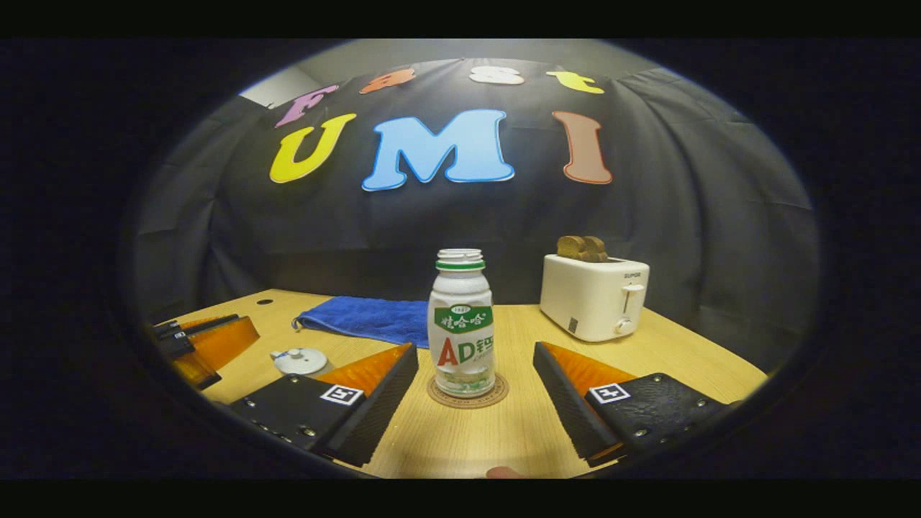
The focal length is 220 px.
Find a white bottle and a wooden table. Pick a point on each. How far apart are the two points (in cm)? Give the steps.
White bottle: pixel (460, 331), depth: about 17.6 cm
Wooden table: pixel (504, 432), depth: about 14.6 cm
Offset in the image plane: about 12.1 cm
Depth offset = 17.6 - 14.6 = 3.0 cm
Total distance = sqrt(offset in the image plane^2 + depth offset^2) = sqrt(12.1^2 + 3.0^2) = 12.5 cm
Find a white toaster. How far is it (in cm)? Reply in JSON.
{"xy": [593, 295], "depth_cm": 27.8}
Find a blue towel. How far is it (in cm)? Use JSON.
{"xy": [367, 316], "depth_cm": 38.1}
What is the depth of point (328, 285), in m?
0.574
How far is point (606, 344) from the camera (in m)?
0.286
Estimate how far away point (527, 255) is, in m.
0.485
